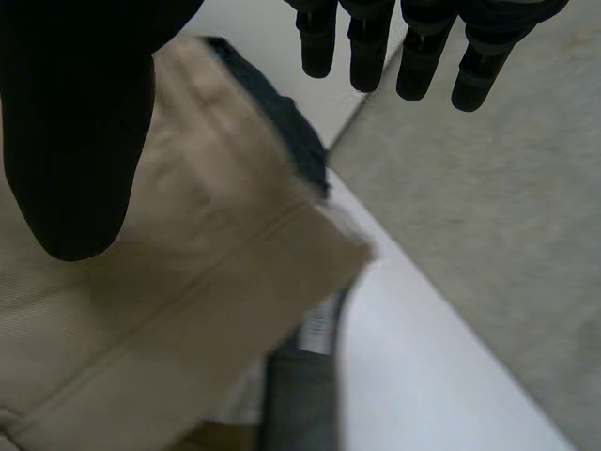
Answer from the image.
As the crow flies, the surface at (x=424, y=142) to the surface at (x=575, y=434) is 479 mm.
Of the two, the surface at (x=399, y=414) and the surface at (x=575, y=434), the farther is the surface at (x=575, y=434).
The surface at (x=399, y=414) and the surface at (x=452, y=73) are 601 mm apart.
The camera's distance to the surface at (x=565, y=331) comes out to 459 mm.
